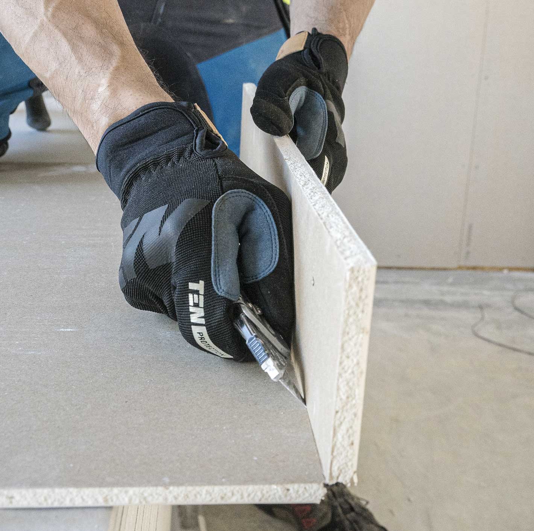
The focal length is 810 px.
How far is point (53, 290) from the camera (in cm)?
61.6
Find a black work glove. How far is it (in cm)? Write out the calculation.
Pixel: (197, 226)
Edge pixels: (137, 110), (246, 356)
Size in pixels = √((246 − 137)² + (356 − 110)²) = 269 px
Physical size ≈ 17.3 cm
Distance = focal length × physical size / size in pixels = 810 × 17.3 / 269 = 52.1 cm
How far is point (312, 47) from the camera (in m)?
0.72
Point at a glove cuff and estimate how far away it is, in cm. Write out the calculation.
Pixel: (141, 139)
Edge pixels: (99, 171), (189, 102)
Size in pixels = √((189 − 99)² + (171 − 102)²) = 113 px
Physical size ≈ 8.1 cm
Distance = focal length × physical size / size in pixels = 810 × 8.1 / 113 = 58.1 cm
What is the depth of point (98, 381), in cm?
50.7
